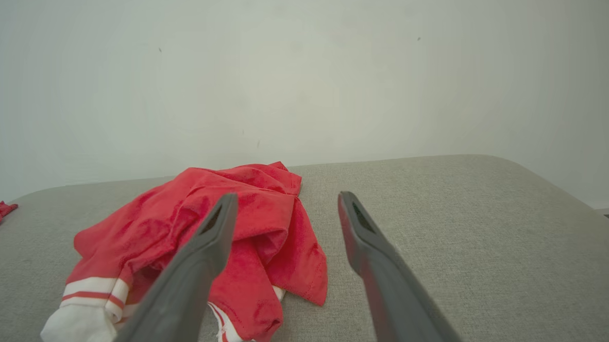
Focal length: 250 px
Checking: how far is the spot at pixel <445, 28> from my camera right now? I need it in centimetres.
around 56 centimetres
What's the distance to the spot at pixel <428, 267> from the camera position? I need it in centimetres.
around 24 centimetres
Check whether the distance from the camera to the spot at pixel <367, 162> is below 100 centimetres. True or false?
true
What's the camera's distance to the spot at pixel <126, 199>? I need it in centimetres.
around 41 centimetres
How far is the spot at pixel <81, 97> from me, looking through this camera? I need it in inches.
around 25 inches
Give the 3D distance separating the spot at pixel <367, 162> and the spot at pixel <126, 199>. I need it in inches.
around 17 inches
